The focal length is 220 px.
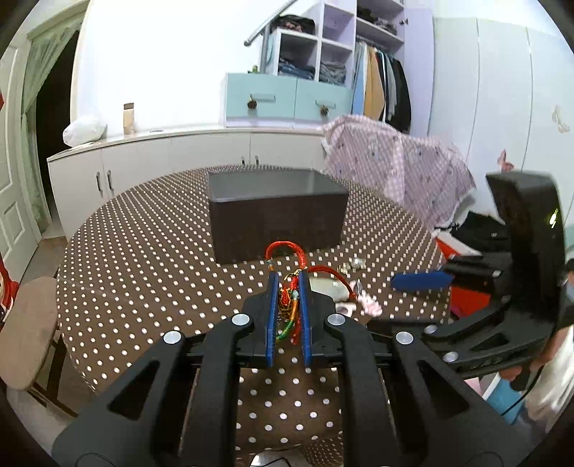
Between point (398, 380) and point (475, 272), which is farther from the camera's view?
point (475, 272)

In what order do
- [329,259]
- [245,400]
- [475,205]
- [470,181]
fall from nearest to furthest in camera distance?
[245,400], [329,259], [470,181], [475,205]

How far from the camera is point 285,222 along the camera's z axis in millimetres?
211

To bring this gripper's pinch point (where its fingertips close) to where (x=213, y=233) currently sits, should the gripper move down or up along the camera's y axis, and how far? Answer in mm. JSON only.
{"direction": "up", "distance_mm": 25}

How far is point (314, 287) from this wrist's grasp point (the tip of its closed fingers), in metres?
0.06

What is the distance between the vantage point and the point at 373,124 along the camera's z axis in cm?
111.5

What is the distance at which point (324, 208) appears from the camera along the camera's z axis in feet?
0.72

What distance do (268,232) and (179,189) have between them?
263 millimetres

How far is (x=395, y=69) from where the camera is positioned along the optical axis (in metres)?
1.10

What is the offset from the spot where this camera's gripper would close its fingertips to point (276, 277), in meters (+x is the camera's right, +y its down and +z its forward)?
(-0.006, -0.006, -0.019)

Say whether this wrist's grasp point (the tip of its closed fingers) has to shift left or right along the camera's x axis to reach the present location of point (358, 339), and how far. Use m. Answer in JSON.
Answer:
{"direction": "right", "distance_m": 0.024}

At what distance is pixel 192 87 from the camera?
111.9cm

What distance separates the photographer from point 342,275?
21.0 cm

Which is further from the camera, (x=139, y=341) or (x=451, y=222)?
(x=451, y=222)

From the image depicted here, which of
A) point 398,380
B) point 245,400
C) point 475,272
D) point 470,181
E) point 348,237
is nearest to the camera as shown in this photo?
point 398,380

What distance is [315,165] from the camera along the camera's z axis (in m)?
1.19

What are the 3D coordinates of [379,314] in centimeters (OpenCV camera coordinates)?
(7.6, 7.7, 16.4)

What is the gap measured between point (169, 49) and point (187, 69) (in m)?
0.21

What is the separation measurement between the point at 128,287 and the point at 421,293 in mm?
282

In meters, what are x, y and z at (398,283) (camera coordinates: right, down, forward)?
(0.103, 0.057, 0.186)

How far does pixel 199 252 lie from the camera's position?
0.726 ft

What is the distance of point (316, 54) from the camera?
99.3 centimetres

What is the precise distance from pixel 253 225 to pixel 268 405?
148 millimetres

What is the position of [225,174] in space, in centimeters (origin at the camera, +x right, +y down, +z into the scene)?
(-7.4, -5.6, 25.0)

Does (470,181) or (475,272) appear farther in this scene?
(470,181)

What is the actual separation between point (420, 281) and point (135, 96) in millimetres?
1612

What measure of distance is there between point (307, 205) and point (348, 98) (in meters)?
1.23
